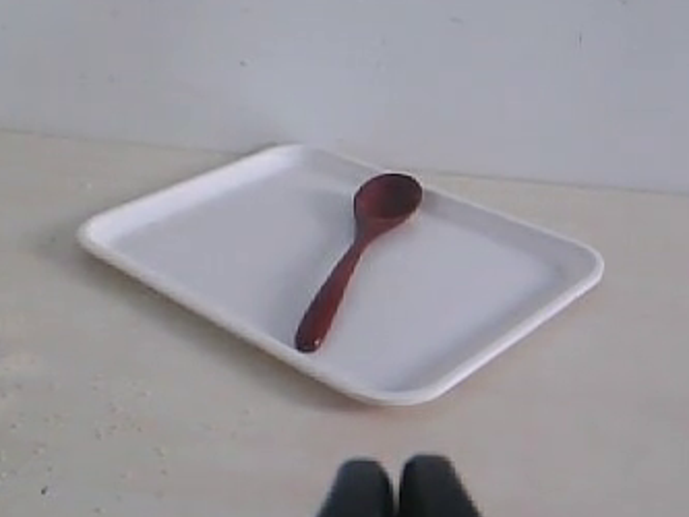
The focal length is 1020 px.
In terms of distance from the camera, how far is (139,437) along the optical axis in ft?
1.469

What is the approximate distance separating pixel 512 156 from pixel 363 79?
0.111 meters

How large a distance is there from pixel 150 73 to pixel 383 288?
260mm

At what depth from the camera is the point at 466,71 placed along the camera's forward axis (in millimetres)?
650

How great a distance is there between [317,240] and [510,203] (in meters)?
0.133

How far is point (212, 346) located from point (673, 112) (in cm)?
32.6

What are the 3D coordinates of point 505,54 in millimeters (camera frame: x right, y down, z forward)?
(102, -128, 637)

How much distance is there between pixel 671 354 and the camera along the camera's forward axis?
0.497m

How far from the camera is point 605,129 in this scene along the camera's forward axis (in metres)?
0.647

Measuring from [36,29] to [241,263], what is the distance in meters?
0.256

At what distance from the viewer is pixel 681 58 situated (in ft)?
2.005

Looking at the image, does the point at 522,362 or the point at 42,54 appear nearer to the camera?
the point at 522,362

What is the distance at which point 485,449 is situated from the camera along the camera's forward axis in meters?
0.435

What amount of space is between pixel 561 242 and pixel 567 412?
15.1 cm

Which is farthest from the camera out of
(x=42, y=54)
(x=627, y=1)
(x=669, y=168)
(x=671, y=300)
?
(x=42, y=54)

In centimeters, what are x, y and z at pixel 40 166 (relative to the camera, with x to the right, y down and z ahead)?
(-20.5, -6.2, 70.5)

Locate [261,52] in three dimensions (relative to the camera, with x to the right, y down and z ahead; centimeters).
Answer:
(-5.4, -13.6, 67.8)

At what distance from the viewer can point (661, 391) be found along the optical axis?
0.470 metres

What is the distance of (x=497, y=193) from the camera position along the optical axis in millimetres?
662

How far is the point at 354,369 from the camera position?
485mm

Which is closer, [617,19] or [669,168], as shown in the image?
[617,19]

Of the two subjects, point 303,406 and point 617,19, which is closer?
point 303,406

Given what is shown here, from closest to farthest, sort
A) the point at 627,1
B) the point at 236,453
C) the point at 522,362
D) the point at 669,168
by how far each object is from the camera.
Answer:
the point at 236,453, the point at 522,362, the point at 627,1, the point at 669,168
